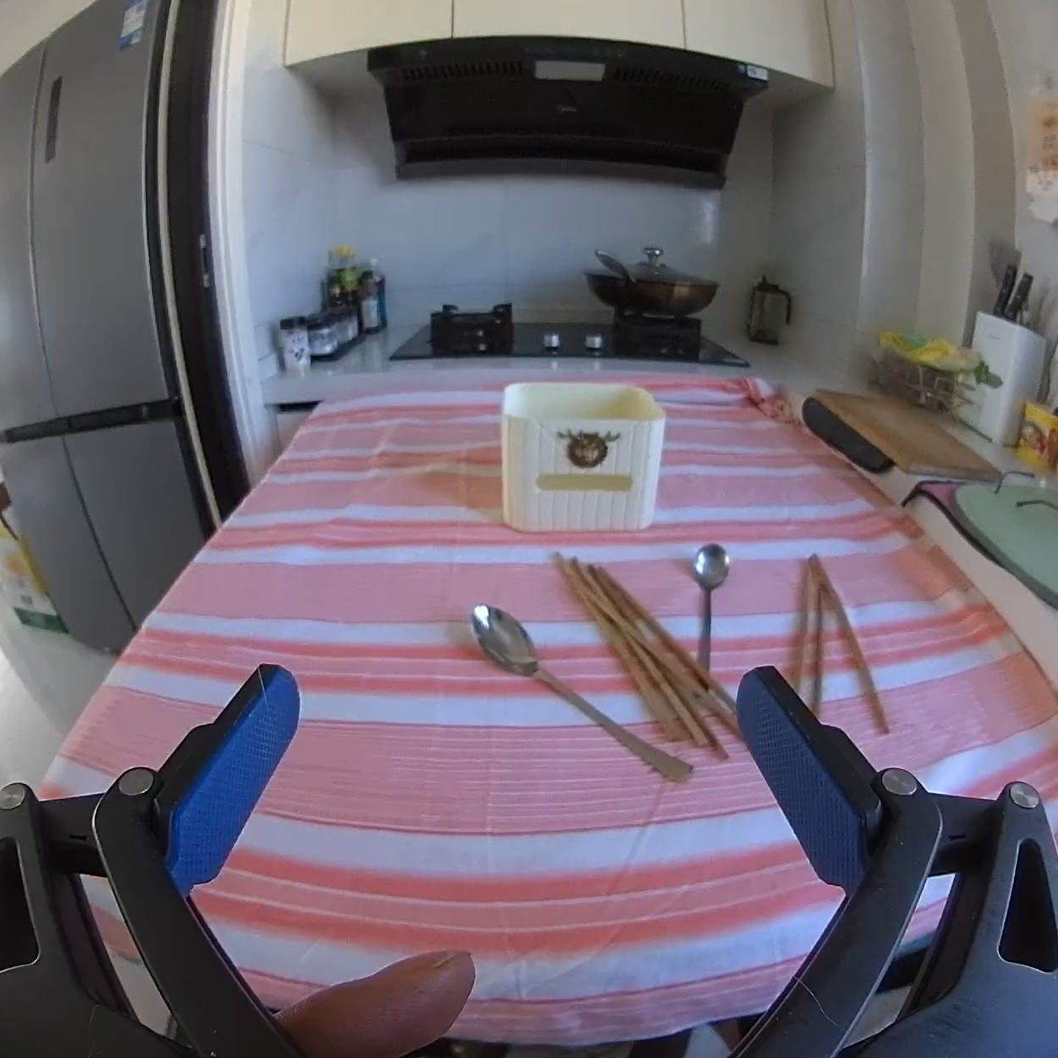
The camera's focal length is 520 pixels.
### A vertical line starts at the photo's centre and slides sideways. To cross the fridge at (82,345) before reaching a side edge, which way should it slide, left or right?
Left

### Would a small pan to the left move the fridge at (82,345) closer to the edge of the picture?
No

